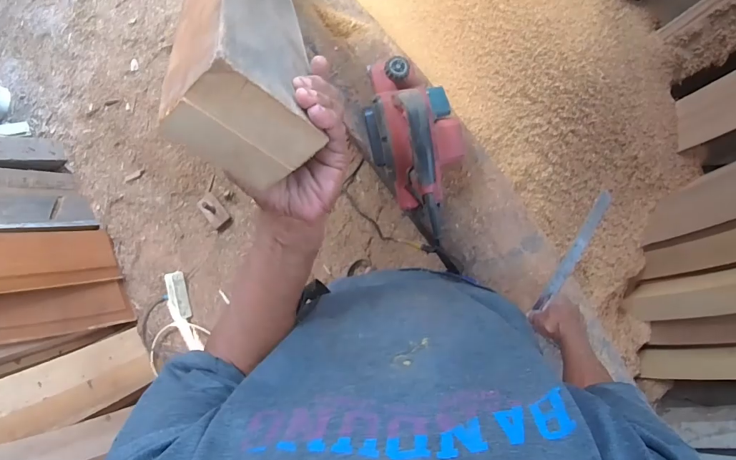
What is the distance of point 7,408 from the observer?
786mm

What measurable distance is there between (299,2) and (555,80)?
58.6cm

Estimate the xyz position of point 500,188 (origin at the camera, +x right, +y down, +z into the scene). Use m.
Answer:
(0.248, -0.071, 0.798)

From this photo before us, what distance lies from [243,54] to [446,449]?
0.970 feet

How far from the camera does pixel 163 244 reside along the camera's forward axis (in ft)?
4.591

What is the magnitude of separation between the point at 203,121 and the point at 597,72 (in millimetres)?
870

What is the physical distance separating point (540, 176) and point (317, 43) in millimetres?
630

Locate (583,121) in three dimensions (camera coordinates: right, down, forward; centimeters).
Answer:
(49.7, -22.6, 89.8)

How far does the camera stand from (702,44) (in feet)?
2.217

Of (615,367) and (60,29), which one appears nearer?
(615,367)

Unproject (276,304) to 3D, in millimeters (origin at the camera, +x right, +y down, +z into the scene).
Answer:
(-86, 72, 411)

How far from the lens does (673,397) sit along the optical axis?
122.9 cm

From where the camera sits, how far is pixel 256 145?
317 mm

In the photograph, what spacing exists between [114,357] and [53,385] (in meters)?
0.259

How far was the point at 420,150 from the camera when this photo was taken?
2.132ft

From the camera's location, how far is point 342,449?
0.801 feet

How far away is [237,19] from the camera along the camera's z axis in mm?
308

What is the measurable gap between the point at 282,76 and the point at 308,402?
24.5 cm

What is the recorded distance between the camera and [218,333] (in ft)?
1.378
